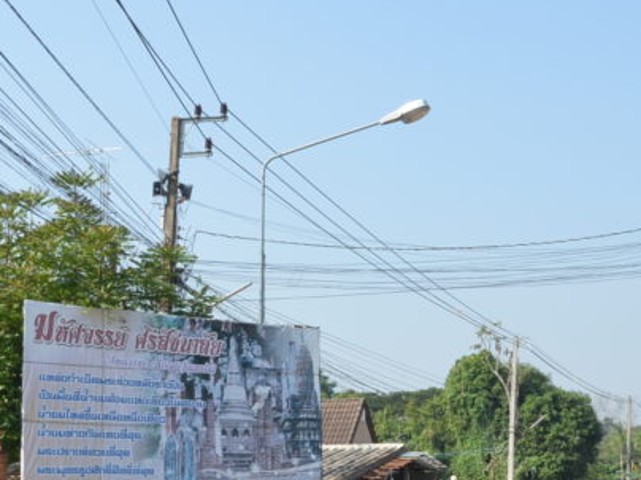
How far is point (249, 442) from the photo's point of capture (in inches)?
940

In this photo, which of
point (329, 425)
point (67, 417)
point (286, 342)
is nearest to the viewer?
point (67, 417)

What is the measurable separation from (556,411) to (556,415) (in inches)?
11.0

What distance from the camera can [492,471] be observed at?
212 feet

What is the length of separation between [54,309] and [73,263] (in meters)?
1.53

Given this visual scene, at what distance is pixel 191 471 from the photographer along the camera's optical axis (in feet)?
74.3

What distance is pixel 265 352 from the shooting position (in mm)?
24492

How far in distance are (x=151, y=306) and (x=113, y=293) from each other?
3.07 ft

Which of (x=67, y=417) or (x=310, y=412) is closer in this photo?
(x=67, y=417)

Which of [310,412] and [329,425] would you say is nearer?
[310,412]

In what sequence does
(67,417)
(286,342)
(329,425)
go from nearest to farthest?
1. (67,417)
2. (286,342)
3. (329,425)

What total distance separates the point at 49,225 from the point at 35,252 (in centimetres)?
58

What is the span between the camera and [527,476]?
6612 cm

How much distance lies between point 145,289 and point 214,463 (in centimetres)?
383

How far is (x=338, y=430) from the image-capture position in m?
47.7

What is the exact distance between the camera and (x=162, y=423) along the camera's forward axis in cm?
2234

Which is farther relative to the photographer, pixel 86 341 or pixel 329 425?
pixel 329 425

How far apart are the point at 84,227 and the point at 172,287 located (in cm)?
238

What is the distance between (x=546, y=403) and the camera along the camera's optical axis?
67.4 m

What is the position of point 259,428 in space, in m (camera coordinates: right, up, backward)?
(-1.29, -3.99, -24.14)

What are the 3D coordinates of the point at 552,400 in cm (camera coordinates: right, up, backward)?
(1368, -947, -6756)

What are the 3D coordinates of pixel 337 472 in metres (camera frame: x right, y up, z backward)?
(0.44, -6.29, -30.79)

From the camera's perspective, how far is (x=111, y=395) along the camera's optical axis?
21677mm
